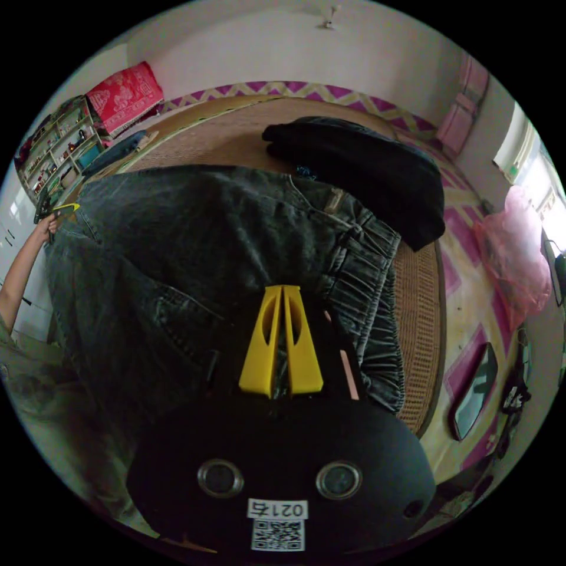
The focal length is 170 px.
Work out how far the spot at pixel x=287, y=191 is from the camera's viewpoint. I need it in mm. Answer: 238 millimetres.
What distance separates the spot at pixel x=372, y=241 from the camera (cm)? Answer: 19.4 centimetres.
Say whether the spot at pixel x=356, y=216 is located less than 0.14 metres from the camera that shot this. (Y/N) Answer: N.
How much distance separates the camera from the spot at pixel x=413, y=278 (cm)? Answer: 21.7 centimetres.
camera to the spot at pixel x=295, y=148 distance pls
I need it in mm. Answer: 269 millimetres.
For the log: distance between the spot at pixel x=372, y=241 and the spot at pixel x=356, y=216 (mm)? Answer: 45 millimetres.
